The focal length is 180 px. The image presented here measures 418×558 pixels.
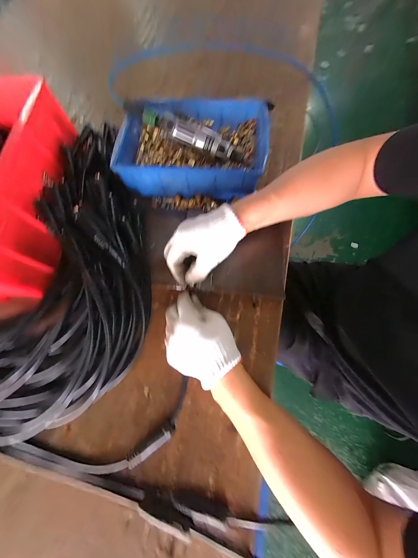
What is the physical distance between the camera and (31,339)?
1.028 ft

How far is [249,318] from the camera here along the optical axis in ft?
1.083

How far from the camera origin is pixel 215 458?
269 millimetres

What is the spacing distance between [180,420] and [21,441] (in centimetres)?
22.9

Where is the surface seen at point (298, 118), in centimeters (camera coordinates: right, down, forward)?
(23.8, -42.7, 48.7)

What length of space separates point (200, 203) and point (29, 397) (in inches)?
17.60

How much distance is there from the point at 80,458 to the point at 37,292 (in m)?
0.268

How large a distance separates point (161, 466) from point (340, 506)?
22.5 cm

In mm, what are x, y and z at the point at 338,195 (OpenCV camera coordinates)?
(219, -140, 309)

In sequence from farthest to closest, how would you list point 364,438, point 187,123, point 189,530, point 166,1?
point 166,1 → point 364,438 → point 187,123 → point 189,530

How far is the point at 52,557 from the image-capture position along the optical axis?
9.61 inches

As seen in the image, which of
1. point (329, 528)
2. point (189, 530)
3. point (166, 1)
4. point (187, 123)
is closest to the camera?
point (329, 528)

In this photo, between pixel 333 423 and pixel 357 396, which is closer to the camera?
pixel 357 396

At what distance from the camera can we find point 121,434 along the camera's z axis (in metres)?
0.276

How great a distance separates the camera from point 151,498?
250 millimetres

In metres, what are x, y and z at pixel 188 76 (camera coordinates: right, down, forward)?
(-0.059, -0.588, 0.533)

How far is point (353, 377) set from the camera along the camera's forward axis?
1.144 feet

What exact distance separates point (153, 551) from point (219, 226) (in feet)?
1.462

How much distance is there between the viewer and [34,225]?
12.45 inches

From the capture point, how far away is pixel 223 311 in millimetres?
340

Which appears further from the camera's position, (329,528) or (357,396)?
(357,396)

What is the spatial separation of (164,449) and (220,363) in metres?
0.166

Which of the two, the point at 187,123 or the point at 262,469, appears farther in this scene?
the point at 187,123
